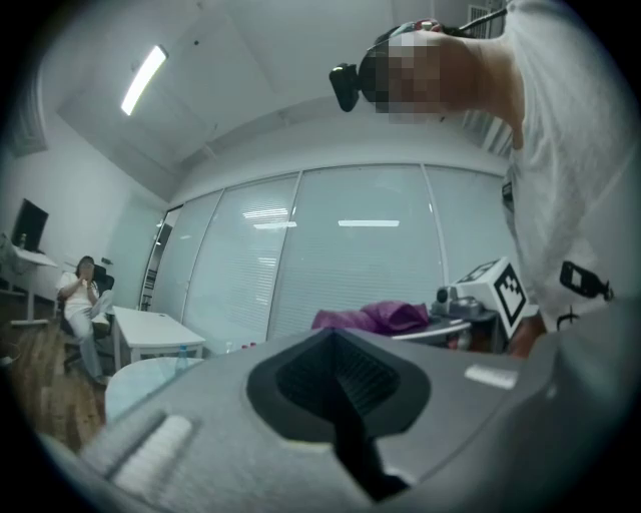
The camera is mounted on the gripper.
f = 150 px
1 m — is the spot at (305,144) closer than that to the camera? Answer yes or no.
No
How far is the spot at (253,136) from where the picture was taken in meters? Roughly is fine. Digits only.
2.0
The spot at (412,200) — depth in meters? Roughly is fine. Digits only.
1.0
